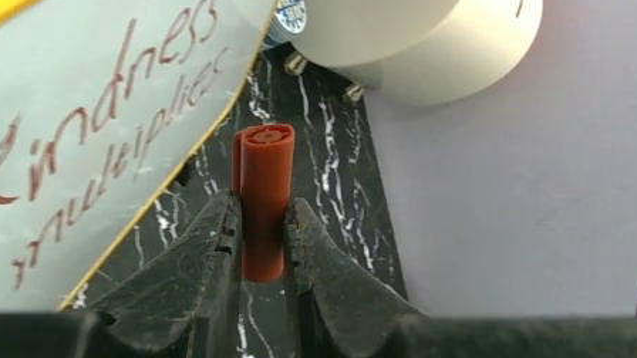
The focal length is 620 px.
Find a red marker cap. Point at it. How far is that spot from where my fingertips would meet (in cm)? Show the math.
Where the fingertips would meet: pixel (260, 210), depth ~ 14.9 cm
Red marker cap: pixel (262, 175), depth ~ 13.1 cm
Ahead = object depth - fingertip depth = 13.1 - 14.9 = -1.8 cm
Right of the fingertips ~ 0.1 cm
Down from the fingertips ~ -0.9 cm
Distance = sqrt(ahead**2 + right**2 + down**2) = sqrt((-1.8)**2 + 0.1**2 + (-0.9)**2) = 2.0 cm
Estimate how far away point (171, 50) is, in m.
0.30
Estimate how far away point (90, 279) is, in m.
0.44
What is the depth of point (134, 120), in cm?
30.8
